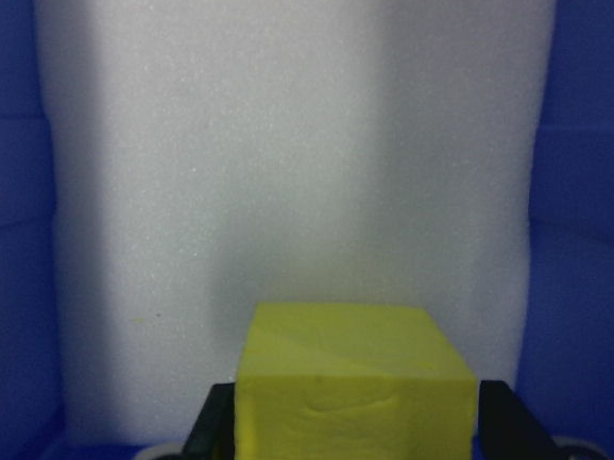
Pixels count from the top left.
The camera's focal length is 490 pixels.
Where in the image do you see the yellow block, and how far from the camera (in cm)?
(353, 390), 12.5 centimeters
Tell me the distance between the camera and the surface at (125, 459). I need it in cm.
18.4 centimeters
How far is the surface at (602, 299) from where the picture was taken? I need it in cm.
14.1 centimeters
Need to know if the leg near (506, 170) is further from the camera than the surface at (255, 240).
I can't answer that: there isn't a leg in the photo.
